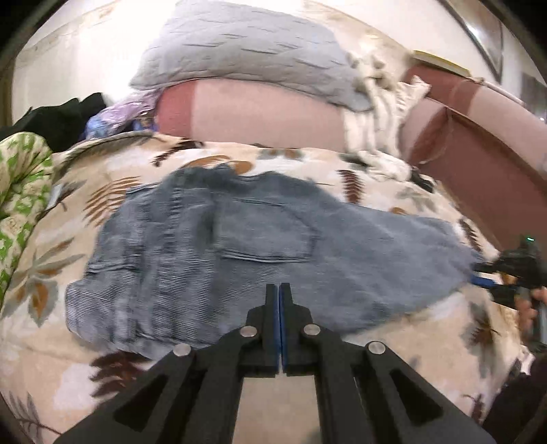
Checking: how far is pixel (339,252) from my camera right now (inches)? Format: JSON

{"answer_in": 9.6}

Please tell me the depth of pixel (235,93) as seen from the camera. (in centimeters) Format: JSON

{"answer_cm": 42.3}

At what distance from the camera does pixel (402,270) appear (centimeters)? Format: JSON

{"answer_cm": 24.7}

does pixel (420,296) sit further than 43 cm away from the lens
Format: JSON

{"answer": false}

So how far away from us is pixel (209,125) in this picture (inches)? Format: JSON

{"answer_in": 17.2}

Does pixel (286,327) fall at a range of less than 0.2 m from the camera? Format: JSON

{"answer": true}

